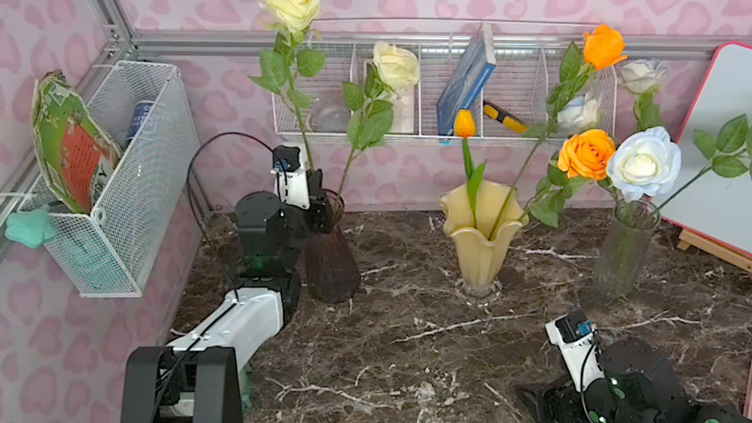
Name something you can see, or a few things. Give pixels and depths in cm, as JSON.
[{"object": "yellow utility knife", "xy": [495, 111], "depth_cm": 99.9}]
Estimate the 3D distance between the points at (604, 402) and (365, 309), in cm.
53.6
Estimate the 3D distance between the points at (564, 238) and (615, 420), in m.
0.58
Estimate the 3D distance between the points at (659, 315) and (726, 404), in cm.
19.1
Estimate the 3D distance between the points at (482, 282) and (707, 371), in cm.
41.8
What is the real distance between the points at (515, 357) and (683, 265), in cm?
40.5
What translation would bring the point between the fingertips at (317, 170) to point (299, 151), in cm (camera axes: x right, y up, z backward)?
0.2, 0.8, 12.0
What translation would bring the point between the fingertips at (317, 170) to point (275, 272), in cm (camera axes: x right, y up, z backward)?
-2.1, -15.8, 15.1
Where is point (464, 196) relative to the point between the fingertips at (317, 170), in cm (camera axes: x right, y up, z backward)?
23.6, -3.6, -5.3
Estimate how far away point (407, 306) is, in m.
1.07
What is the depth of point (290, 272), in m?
0.75
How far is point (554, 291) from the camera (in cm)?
109.2
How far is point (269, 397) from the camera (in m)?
0.96
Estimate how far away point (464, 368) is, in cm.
98.6
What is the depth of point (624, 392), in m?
0.60
